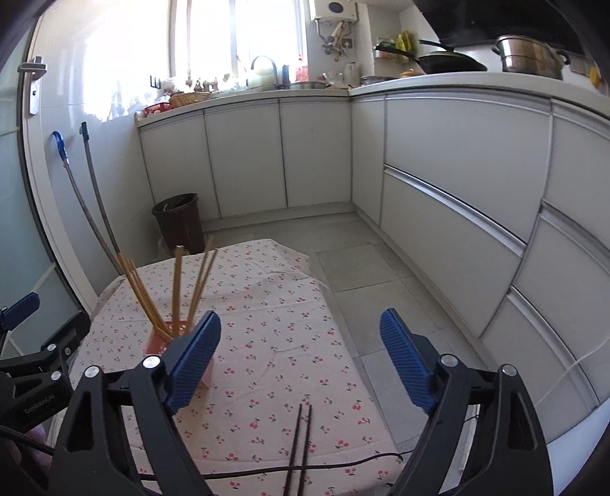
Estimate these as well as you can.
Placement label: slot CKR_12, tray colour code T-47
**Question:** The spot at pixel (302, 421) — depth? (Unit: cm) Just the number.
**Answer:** 27.2

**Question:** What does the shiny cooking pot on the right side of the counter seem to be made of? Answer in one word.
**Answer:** Metal

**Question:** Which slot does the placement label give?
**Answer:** CKR_12

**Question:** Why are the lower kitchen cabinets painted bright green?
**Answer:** They aren't green; the lower cabinets are white or pale grey.

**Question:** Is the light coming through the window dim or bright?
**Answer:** It is very bright, with the window washed out to white.

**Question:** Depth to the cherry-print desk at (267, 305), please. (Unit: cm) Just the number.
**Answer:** 48.4

